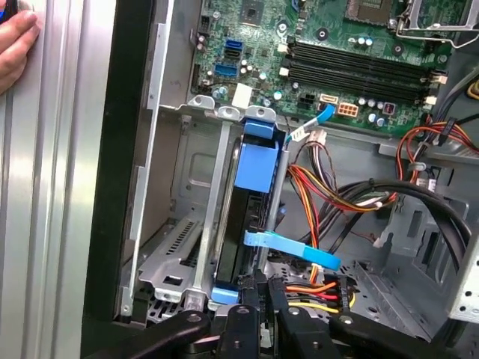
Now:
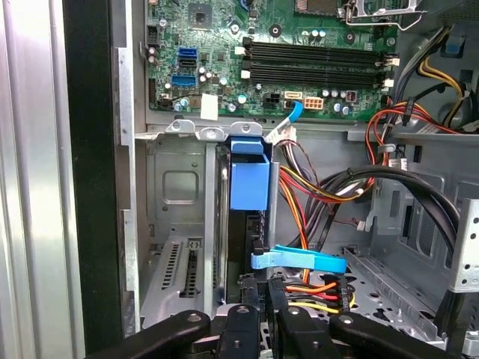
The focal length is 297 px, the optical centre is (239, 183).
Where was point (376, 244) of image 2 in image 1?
[390, 263]
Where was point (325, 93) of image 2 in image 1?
[361, 102]
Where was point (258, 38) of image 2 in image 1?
[304, 39]
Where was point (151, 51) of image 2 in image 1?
[201, 39]
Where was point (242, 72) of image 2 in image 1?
[281, 69]
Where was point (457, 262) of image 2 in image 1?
[458, 287]
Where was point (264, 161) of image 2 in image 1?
[274, 146]
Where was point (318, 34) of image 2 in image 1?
[364, 42]
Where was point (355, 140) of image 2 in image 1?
[387, 154]
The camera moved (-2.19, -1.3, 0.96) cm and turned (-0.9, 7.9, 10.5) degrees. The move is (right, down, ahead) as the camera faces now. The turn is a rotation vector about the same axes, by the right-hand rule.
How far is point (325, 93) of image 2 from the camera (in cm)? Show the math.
Match in image 1: (361, 102)
Lens distortion: small
Corrected for the turn = (361, 102) rotated by (0.9, -7.9, -10.5) degrees = (300, 84)
Parallax in x = 300 - 325 = -25 px
Pixels from centre = 300 - 239 = 61 px
Depth = (focal length × move right - pixels from centre × move ahead) / parallax = (297 × (-2.19) - 61 × 0.96) / (-25) = (-650.43 - 58.56) / (-25) = -708.99 / (-25) = 28.4 cm
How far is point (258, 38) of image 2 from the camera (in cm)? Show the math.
Match in image 1: (304, 39)
Lens distortion: small
Corrected for the turn = (304, 39) rotated by (0.9, -7.9, -10.5) degrees = (235, 30)
Parallax in x = 235 - 258 = -23 px
Pixels from centre = 235 - 239 = -4 px
Depth = (focal length × move right - pixels from centre × move ahead) / parallax = (297 × (-2.19) - (-4) × 0.96) / (-23) = (-650.43 - (-3.84)) / (-23) = -646.59 / (-23) = 28.1 cm
